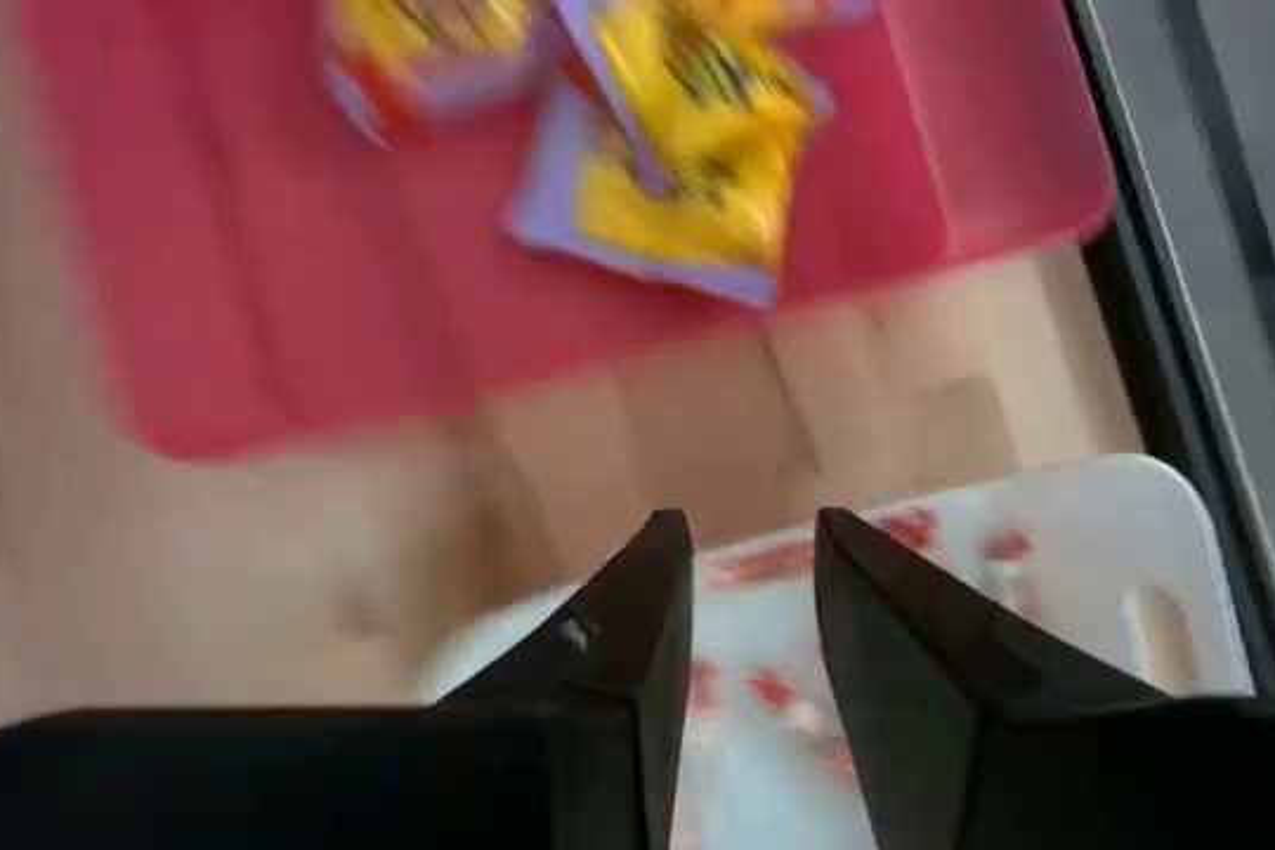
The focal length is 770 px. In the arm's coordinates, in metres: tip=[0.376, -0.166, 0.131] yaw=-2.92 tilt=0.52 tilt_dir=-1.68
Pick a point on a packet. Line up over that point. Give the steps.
Packet: at (430, 60)
Going straight down, the gripper lands at: (651, 534)
Gap right in the picture ≈ -0.069 m
Gap up in the picture ≈ 0.132 m
Picture right, in the arm's axes = (cos(yaw), sin(yaw)) = (cos(-2.92), sin(-2.92)) = (-0.976, -0.220)
Picture up, in the arm's axes = (-sin(yaw), cos(yaw)) = (0.220, -0.976)
Move = gap right · picture right + gap up · picture up = -0.069 · (-0.976, -0.220) + 0.132 · (0.220, -0.976) = (0.096, -0.114) m
New position = tip + move = (0.376, -0.166) + (0.096, -0.114) = (0.472, -0.280) m
Distance to move = √(0.096² + (-0.114)²) = 0.149 m
Lined up before moving (within 0.02 m)? 0.149 ≥ 0.02, so no
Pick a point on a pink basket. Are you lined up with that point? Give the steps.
Pink basket: at (327, 303)
Going straight down, the gripper lands at: (651, 534)
Gap right in the picture ≈ -0.099 m
Gap up in the picture ≈ 0.067 m
Picture right, in the arm's axes = (cos(yaw), sin(yaw)) = (cos(-2.92), sin(-2.92)) = (-0.976, -0.220)
Picture up, in the arm's axes = (-sin(yaw), cos(yaw)) = (0.220, -0.976)
Move = gap right · picture right + gap up · picture up = -0.099 · (-0.976, -0.220) + 0.067 · (0.220, -0.976) = (0.111, -0.044) m
New position = tip + move = (0.376, -0.166) + (0.111, -0.044) = (0.487, -0.210) m
Distance to move = √(0.111² + (-0.044)²) = 0.119 m
Lined up (within 0.02 m)? 0.119 ≥ 0.02, so no
